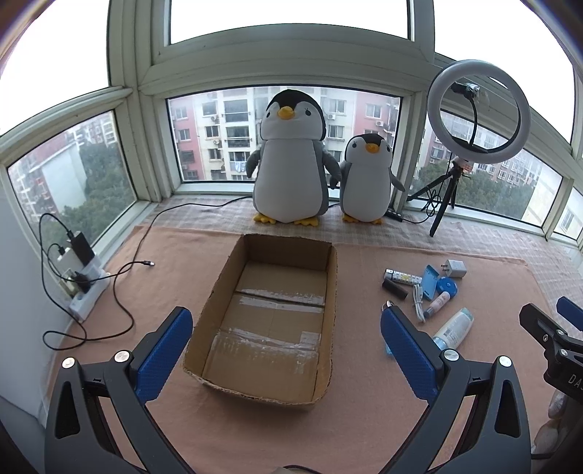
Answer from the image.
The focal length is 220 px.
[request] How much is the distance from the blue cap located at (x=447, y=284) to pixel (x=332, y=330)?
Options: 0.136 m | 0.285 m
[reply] 0.285 m
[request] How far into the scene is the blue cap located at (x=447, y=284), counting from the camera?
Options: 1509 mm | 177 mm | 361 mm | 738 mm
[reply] 361 mm
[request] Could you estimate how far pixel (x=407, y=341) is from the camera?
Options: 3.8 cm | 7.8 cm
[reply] 7.8 cm
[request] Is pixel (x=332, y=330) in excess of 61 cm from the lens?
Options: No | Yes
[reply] No
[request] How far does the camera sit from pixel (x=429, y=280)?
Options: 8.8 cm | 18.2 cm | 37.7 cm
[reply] 37.7 cm
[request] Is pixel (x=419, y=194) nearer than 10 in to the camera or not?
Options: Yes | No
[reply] No
